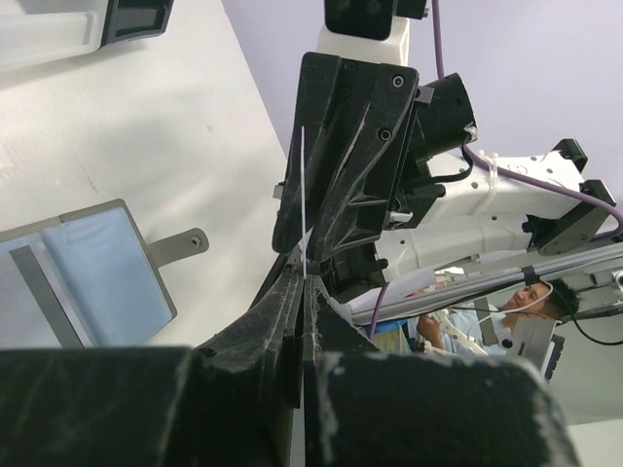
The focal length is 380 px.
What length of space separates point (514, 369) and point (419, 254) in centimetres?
48.1

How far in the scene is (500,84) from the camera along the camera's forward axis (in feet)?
2.321

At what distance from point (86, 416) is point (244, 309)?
0.418 m

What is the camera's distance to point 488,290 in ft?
2.714

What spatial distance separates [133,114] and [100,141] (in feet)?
0.207

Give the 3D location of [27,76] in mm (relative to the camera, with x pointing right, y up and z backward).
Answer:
(-194, 109, -254)

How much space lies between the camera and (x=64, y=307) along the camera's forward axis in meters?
0.224

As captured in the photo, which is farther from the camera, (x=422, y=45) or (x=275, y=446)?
(x=422, y=45)

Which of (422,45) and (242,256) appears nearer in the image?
(242,256)

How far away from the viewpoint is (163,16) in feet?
1.179

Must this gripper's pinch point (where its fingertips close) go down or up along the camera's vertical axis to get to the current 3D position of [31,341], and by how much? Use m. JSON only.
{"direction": "down", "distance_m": 0.039}

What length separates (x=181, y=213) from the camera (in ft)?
1.234

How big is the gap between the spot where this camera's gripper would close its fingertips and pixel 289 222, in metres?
0.041

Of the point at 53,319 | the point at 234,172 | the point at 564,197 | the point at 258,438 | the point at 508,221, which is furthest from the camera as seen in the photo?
the point at 234,172

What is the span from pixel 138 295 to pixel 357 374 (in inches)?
11.13

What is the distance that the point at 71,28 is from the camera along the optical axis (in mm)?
245

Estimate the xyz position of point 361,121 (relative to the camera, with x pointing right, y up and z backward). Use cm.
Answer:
(2.5, 6.4, -20.8)

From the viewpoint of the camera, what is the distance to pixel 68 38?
24.7 centimetres

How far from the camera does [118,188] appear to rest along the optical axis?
30.3 cm

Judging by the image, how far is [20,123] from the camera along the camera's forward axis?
9.44 inches

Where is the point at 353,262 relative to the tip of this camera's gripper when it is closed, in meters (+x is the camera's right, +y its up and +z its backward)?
(0.056, -0.017, -0.361)

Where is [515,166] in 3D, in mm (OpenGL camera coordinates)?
(214, 75, -404)

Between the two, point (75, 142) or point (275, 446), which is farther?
point (75, 142)

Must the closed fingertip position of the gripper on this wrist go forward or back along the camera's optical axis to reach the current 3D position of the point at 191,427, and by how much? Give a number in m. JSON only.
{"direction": "back", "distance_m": 0.114}

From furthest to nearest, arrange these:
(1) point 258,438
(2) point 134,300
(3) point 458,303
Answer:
1. (3) point 458,303
2. (2) point 134,300
3. (1) point 258,438

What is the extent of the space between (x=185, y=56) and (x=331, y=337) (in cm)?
50.0

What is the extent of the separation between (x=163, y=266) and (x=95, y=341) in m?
0.099
